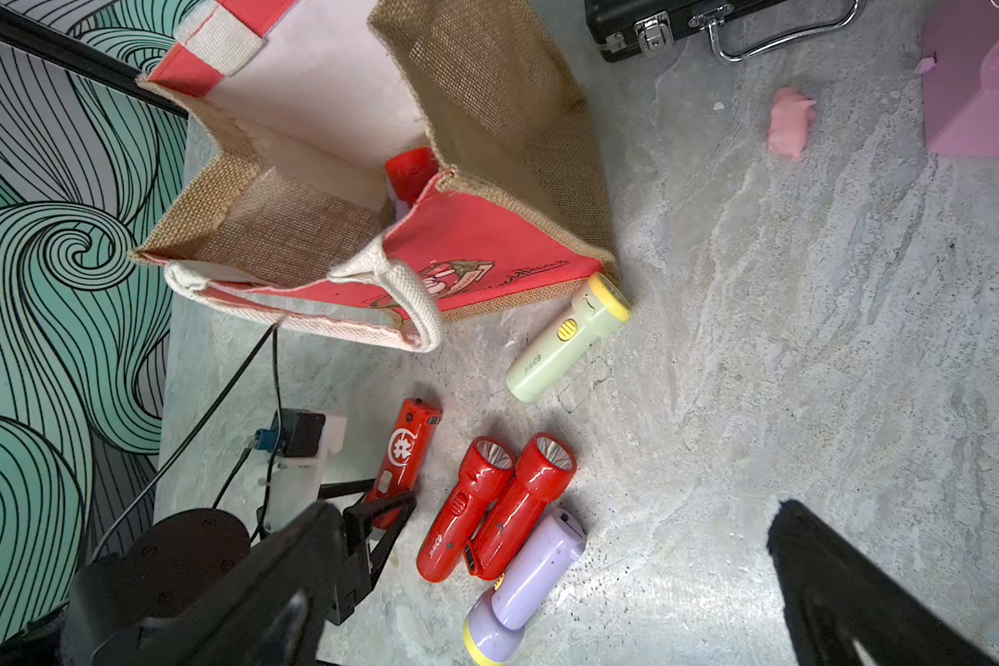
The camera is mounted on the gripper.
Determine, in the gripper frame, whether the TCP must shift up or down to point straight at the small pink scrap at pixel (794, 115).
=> up
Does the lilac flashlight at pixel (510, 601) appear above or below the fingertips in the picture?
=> below
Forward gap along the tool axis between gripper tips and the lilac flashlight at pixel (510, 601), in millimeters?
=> 140 millimeters
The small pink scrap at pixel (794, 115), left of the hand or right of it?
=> right
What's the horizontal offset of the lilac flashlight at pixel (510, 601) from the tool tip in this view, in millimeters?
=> 28 millimeters left
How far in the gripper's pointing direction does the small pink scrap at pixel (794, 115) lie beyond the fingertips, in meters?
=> 0.280 meters
